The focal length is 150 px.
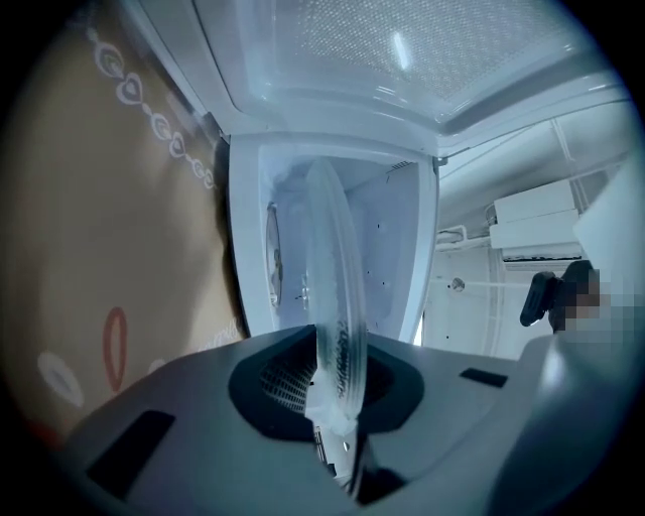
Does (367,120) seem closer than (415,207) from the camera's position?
Yes

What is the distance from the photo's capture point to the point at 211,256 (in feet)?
0.387

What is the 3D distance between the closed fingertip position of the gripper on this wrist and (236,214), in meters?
0.126

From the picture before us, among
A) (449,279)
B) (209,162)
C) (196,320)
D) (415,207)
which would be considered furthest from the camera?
(449,279)

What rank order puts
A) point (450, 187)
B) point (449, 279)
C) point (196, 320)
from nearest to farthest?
point (196, 320) < point (450, 187) < point (449, 279)

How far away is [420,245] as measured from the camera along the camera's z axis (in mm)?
167

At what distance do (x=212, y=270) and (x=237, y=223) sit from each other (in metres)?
0.049

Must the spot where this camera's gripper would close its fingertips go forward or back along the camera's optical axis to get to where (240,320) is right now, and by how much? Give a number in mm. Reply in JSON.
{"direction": "forward", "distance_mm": 56}

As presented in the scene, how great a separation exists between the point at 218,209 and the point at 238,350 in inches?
5.26

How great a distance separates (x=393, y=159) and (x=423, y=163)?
0.039 meters

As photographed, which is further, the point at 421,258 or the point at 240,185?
the point at 421,258

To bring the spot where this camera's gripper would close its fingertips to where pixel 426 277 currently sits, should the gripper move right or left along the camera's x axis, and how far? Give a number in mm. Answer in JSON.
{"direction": "right", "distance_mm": 130}

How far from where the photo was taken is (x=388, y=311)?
0.762 feet

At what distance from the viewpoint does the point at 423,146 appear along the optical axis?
11.7 cm

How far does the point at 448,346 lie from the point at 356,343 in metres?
3.850

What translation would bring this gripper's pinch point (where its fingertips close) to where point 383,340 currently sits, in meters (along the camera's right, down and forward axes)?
(0.024, -0.007, -0.036)

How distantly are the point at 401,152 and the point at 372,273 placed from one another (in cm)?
24.3

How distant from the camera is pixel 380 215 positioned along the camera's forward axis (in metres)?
0.268

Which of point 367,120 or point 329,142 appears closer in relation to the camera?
point 367,120

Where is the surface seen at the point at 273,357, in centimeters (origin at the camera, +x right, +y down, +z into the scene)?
(-2.4, 4.8, 6.2)

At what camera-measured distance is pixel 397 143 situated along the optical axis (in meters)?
0.120

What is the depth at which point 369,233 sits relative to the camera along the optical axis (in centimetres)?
32.6

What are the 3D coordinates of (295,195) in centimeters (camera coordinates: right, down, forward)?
(-7.4, -15.6, 37.0)

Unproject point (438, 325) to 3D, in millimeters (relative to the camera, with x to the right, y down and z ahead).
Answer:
(2447, 1493, 2625)

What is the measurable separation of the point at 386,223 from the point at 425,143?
0.487 feet

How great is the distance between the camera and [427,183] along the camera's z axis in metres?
0.151

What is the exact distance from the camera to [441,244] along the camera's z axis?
1.852 meters
